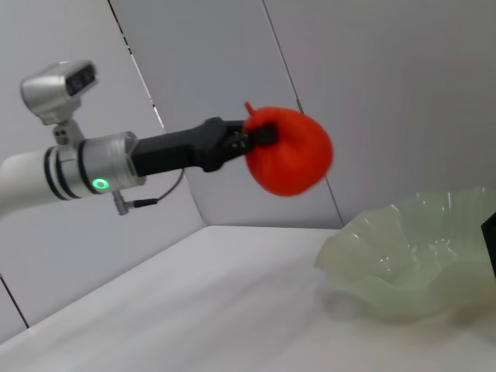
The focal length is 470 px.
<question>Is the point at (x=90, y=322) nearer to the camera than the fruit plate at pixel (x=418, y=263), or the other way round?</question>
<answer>fruit plate at pixel (x=418, y=263)</answer>
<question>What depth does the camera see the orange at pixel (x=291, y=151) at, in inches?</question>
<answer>18.9</answer>
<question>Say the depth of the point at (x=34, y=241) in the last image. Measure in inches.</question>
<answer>33.1</answer>
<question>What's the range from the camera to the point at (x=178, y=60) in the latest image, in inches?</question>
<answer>34.5</answer>
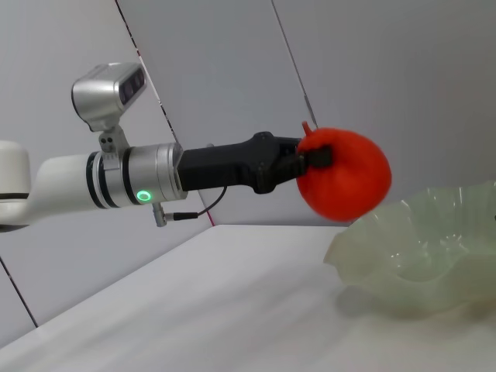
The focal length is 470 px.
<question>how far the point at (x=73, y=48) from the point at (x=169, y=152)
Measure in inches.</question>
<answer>21.4</answer>
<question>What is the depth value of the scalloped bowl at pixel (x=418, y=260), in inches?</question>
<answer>21.0</answer>
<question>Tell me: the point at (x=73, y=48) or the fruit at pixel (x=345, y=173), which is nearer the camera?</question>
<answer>fruit at pixel (x=345, y=173)</answer>
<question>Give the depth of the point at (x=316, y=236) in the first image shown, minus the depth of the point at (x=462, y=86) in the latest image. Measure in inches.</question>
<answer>8.2</answer>
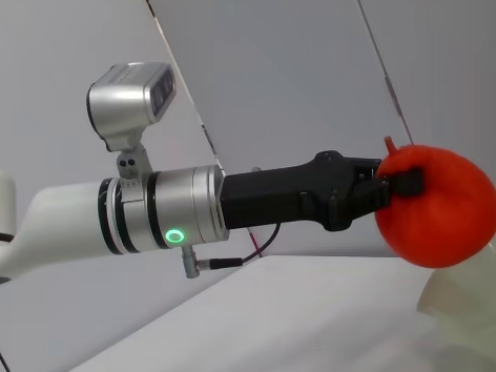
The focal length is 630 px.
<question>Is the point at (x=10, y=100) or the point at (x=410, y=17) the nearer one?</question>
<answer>point at (x=410, y=17)</answer>
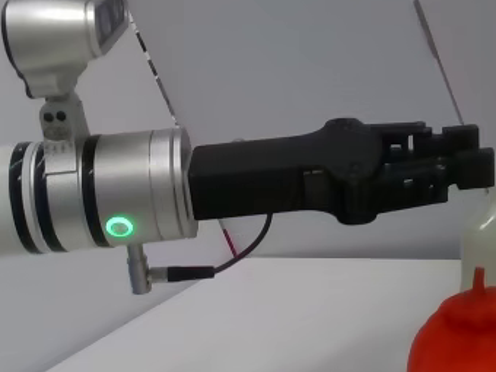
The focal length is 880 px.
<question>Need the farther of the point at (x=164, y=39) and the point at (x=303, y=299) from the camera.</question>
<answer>point at (x=164, y=39)</answer>
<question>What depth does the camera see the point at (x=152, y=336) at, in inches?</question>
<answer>34.2</answer>
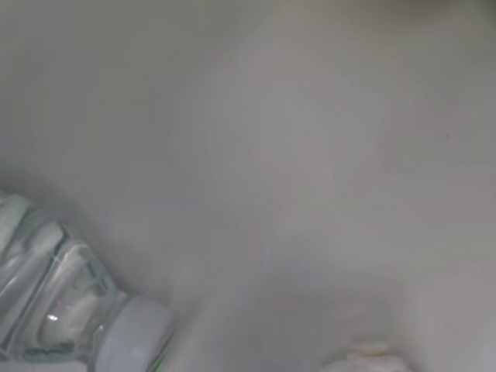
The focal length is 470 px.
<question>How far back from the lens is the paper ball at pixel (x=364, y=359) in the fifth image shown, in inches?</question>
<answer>7.7</answer>
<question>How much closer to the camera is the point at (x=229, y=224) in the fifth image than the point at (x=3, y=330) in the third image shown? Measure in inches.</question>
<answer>24.9</answer>
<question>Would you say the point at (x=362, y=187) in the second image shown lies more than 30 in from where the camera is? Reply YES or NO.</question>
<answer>NO.</answer>
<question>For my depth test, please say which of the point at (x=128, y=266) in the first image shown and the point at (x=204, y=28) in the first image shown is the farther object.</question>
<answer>point at (x=128, y=266) in the first image shown</answer>
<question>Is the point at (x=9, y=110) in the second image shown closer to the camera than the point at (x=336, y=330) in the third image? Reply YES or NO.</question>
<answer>NO.</answer>
